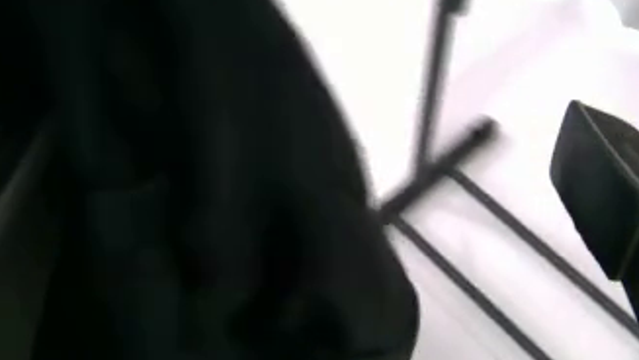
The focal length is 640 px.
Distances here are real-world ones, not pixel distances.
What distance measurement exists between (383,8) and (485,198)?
18.95 inches

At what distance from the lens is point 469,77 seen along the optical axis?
50.07 inches

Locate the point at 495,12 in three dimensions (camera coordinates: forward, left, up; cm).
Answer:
(134.0, -36.8, 35.3)

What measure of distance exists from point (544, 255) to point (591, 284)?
8.2 cm

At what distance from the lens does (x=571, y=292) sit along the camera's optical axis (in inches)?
41.89

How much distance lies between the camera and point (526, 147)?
1.194 meters

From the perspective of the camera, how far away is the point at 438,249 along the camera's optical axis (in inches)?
43.47

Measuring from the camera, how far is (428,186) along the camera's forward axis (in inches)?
45.08

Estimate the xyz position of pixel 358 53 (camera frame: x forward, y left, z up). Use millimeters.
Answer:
(1308, -79, 262)

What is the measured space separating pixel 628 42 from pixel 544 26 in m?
0.162

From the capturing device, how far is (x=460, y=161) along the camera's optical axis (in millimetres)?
1171

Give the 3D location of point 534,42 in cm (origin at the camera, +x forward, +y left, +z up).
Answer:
(130.1, -43.4, 28.1)

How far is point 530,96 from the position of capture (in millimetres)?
1243

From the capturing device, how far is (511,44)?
4.269ft

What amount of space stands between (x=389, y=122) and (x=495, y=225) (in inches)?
10.82

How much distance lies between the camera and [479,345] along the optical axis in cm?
102.9
